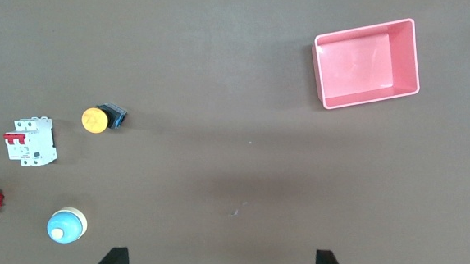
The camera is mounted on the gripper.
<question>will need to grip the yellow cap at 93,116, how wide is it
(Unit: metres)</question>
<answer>Around 0.04 metres</answer>
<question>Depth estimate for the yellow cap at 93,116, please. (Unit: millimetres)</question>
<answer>Around 479 millimetres</answer>
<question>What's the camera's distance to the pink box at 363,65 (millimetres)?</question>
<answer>Around 529 millimetres</answer>
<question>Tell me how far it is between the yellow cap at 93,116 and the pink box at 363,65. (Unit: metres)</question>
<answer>Around 0.44 metres</answer>
